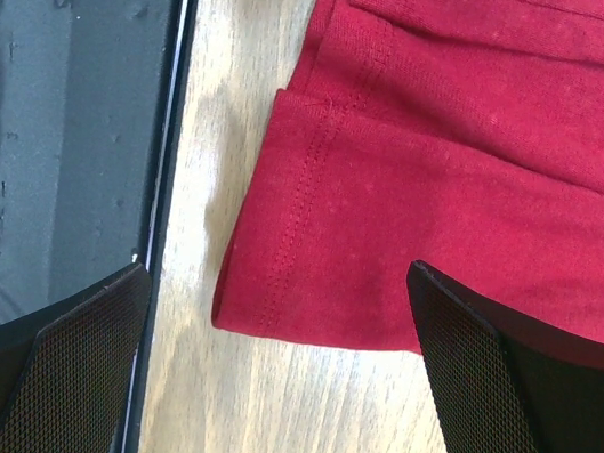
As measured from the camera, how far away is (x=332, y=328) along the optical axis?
184 mm

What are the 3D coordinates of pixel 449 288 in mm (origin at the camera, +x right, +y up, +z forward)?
(38, -16, 117)

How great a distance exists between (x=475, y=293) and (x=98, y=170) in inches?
6.15

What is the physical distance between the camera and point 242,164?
0.613 feet

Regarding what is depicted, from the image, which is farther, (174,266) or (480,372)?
(174,266)

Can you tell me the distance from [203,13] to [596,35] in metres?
0.151

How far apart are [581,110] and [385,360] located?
0.133 m

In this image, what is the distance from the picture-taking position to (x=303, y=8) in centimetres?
17.2

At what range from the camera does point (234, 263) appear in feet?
0.586

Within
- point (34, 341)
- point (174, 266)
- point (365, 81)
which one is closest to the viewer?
point (34, 341)

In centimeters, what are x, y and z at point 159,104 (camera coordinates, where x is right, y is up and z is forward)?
(-5.9, 5.1, 18.3)

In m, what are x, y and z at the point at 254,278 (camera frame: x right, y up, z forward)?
(-0.019, -0.021, 0.179)

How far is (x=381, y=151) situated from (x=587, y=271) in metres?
0.101

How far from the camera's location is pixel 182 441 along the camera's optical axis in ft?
0.720

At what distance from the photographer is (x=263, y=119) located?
0.599 ft

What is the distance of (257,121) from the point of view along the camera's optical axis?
0.183 metres

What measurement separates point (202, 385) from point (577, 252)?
175mm

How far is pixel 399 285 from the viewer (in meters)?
0.188

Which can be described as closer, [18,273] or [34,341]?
[34,341]

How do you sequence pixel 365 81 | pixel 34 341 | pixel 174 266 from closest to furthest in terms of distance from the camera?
pixel 34 341 < pixel 365 81 < pixel 174 266

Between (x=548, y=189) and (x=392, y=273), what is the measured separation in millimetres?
70

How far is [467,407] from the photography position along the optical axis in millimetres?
100

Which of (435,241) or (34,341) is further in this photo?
(435,241)
